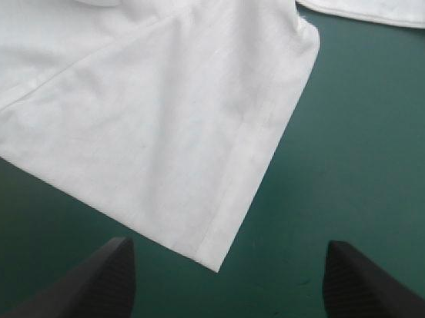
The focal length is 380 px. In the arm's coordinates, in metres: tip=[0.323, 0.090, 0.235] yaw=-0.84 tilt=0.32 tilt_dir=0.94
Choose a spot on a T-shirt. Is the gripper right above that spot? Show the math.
T-shirt: pixel (157, 115)
Where the gripper would land: (241, 201)
Gap right in the picture ≈ -0.061 m
Gap up in the picture ≈ 0.060 m
Picture right, in the arm's axes = (cos(yaw), sin(yaw)) = (cos(-0.84), sin(-0.84)) = (0.667, -0.745)
Picture up, in the arm's axes = (-sin(yaw), cos(yaw)) = (0.745, 0.667)
Move = gap right × picture right + gap up × picture up = -0.061 × (0.667, -0.745) + 0.060 × (0.745, 0.667) = (0.004, 0.085) m
New position = tip + move = (0.323, 0.090) + (0.004, 0.085) = (0.327, 0.175) m
Distance to move = √(0.004² + 0.085²) = 0.085 m
Lined up (within 0.02 m)? 0.085 ≥ 0.02, so no
